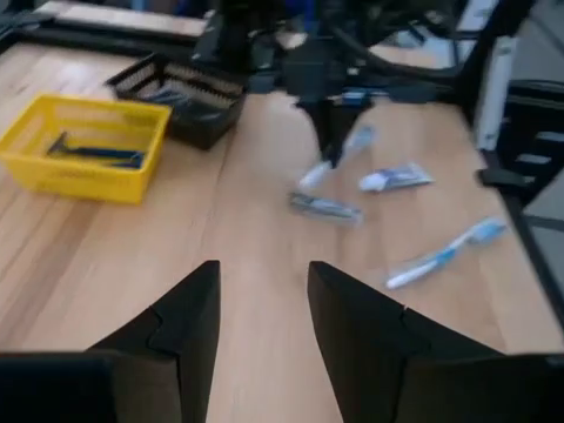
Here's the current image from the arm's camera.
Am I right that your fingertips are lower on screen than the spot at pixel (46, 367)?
no
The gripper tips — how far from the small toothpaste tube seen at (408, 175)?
0.391 meters
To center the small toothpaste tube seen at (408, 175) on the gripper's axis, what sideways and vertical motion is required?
0.194 meters right; 0.052 meters down
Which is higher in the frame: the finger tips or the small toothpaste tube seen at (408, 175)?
the small toothpaste tube seen at (408, 175)
